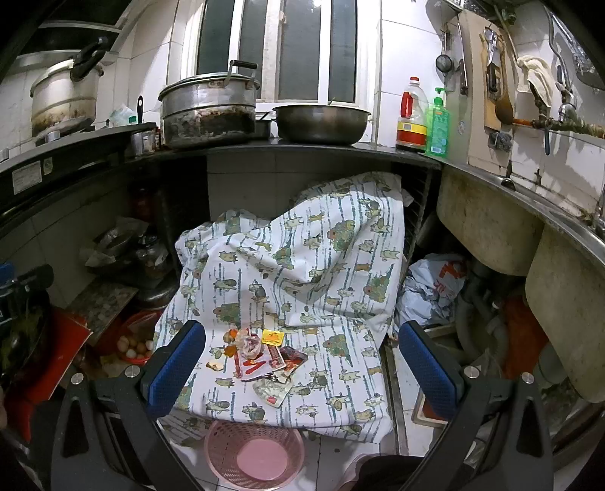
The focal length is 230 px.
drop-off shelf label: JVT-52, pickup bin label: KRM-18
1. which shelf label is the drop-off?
JVT-52
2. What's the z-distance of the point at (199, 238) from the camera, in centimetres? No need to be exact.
Roughly 69 centimeters.
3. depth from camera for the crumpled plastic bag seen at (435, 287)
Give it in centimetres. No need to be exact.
Roughly 61 centimeters.
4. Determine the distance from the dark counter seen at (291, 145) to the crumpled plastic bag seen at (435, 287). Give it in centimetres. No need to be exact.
Roughly 56 centimeters.
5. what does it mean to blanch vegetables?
boil briefly, then cool in ice water
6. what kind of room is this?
a cluttered kitchen
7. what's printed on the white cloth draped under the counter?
It has greenish-grey animal-like figures and thin vertical lines on white.
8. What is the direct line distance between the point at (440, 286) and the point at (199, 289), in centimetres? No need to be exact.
Roughly 66 centimeters.
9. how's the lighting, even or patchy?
It's patchy, with the cloth and wall tiles bright and the areas under the counter dark.
